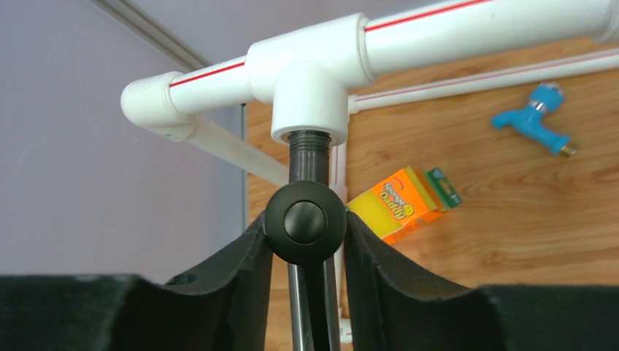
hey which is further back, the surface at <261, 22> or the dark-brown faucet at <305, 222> Checking the surface at <261, 22> against the dark-brown faucet at <305, 222>, the farther from the camera turns out to be the surface at <261, 22>.
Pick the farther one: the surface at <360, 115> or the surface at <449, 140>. For the surface at <360, 115> versus the surface at <449, 140>, the deeper object is the surface at <360, 115>.
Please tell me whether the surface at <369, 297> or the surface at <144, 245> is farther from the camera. Between the surface at <369, 297> and the surface at <144, 245>, the greater distance from the camera belongs to the surface at <144, 245>.
